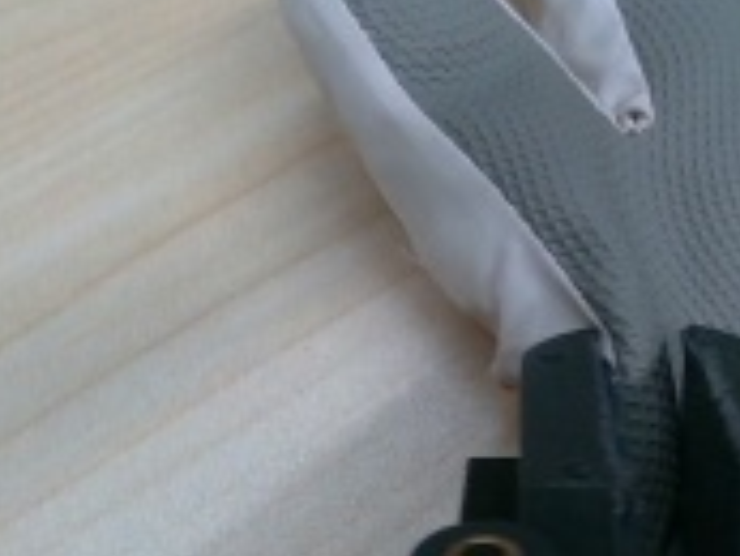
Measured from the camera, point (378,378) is 129 mm away.
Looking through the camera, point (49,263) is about 143 mm away.
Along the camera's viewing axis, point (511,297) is 104 mm out.
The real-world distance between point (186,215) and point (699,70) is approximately 77 mm.
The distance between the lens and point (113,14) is 160 mm.
